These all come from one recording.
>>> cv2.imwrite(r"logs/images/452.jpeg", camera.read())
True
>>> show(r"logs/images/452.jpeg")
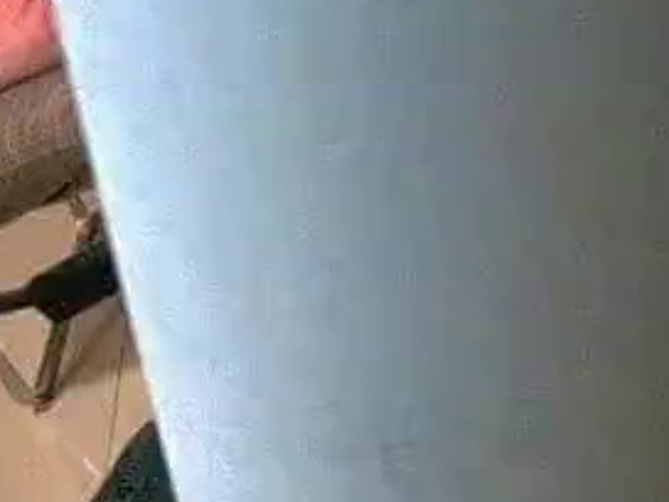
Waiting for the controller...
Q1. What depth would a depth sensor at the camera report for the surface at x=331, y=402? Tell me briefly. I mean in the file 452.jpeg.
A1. Somewhere near 4.8 cm.

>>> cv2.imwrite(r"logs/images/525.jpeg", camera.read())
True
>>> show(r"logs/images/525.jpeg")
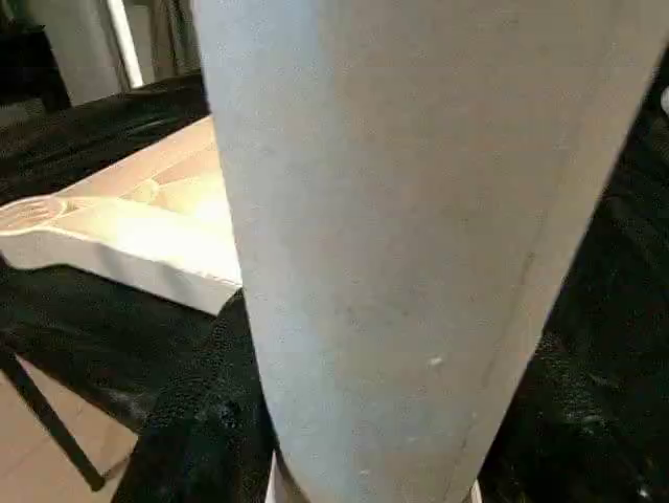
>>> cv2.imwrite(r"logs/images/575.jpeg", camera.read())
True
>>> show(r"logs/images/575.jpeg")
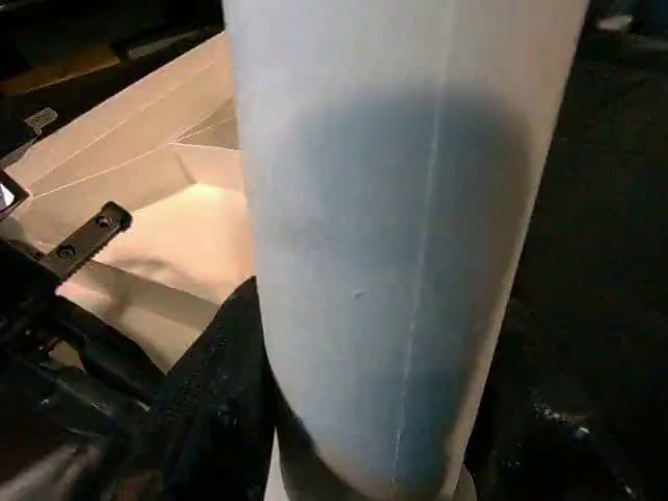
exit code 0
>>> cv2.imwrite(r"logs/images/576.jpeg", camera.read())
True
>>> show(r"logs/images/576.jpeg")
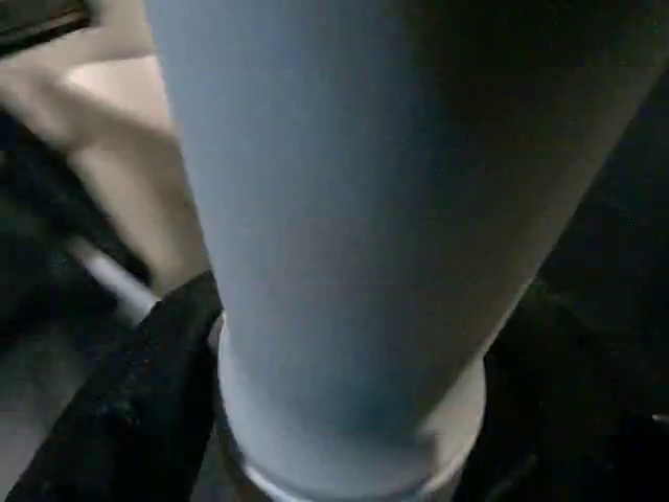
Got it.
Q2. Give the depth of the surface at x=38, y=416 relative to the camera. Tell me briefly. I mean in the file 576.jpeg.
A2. Maybe 15.0 cm.

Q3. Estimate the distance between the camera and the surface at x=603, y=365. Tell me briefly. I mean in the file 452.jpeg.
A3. Close to 4.4 cm.

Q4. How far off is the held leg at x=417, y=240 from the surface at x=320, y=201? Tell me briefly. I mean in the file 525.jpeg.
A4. Roughly 1.1 cm.

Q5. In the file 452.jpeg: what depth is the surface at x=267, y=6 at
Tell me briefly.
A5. The camera is 4.0 cm from the surface at x=267, y=6.

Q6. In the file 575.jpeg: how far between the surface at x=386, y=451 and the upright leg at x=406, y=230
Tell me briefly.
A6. Approximately 3.9 cm.

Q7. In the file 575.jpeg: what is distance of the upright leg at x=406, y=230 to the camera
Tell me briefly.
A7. It's roughly 5.1 cm from the lens.

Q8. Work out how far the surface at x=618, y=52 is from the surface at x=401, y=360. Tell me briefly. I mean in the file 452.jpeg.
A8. roughly 1.7 cm

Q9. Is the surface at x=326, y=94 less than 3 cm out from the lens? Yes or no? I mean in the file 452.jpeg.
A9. no

